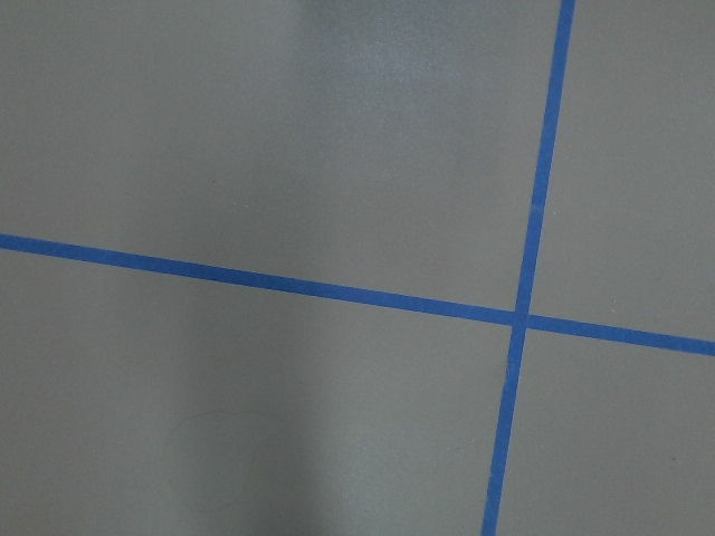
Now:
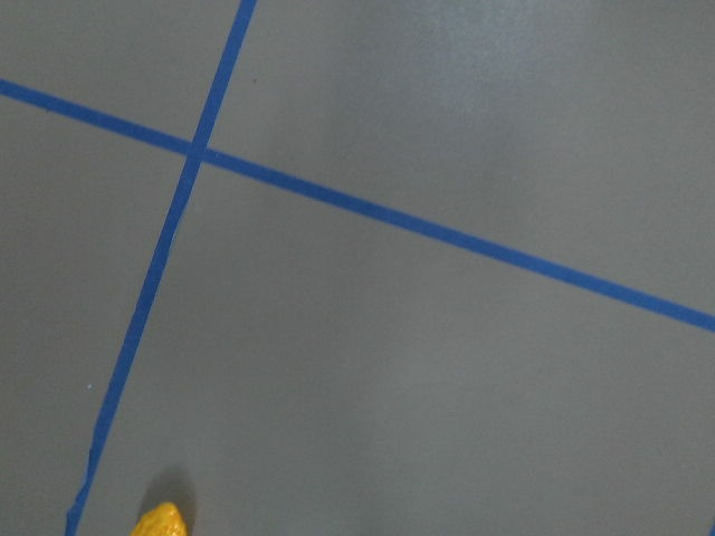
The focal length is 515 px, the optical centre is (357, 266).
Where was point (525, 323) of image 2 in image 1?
[282, 337]
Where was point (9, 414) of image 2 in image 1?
out of view
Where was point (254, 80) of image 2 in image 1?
out of view
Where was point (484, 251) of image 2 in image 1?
[230, 277]
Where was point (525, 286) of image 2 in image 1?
[275, 303]
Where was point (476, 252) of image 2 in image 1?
[223, 279]
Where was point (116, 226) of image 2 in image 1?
out of view
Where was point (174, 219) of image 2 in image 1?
out of view
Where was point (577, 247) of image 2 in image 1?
[316, 258]
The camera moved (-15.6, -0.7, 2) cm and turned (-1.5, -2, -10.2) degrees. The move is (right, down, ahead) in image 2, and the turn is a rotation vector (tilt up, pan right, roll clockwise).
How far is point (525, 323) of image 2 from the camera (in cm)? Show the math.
Match in image 1: (282, 337)
Lens distortion: small
Corrected for the turn = (282, 337) rotated by (1.5, 2, 10.2) degrees = (290, 310)
Parallax in x = 290 - 525 = -235 px
Pixels from centre = 290 - 357 = -67 px
Depth = (focal length * move right - pixels from centre * move ahead) / parallax = (515 * (-15.6) - (-67) * 2) / (-235) = (-8034 - (-134)) / (-235) = -7900 / (-235) = 33.6 cm
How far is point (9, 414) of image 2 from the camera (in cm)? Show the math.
Match in image 1: out of view, so can't triangulate
Depth by eye: about 34.2 cm
